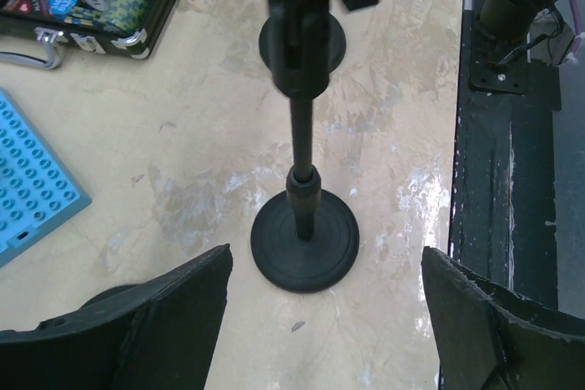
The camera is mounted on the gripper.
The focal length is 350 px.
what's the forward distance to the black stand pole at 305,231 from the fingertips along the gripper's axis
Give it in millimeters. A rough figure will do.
Only counting the approach direction, the black stand pole at 305,231 is forward of the fingertip plane by 111 millimetres.
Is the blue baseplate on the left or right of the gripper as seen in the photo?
To line up with the blue baseplate, the gripper must shift left.
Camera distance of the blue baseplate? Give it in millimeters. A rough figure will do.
The photo places the blue baseplate at a depth of 348 millimetres.
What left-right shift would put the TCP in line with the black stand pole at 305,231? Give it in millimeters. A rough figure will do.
Relative to the jaws, the side-to-side position of the black stand pole at 305,231 is 28 millimetres left.
